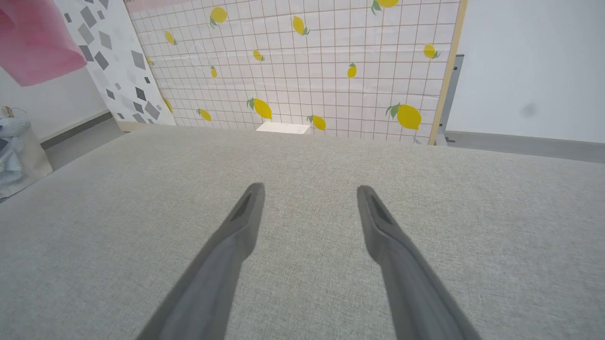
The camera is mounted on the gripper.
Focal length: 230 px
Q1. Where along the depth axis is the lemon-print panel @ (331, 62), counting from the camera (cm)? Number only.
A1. 81.0

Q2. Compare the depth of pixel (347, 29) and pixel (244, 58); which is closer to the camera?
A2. pixel (347, 29)

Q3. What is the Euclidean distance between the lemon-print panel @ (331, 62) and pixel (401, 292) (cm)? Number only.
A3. 85.0

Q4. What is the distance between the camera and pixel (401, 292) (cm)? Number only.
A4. 6.5

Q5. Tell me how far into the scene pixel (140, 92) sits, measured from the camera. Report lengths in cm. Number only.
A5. 124.4

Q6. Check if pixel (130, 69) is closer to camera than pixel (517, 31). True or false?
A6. False

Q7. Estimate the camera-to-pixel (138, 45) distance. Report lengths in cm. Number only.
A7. 106.4

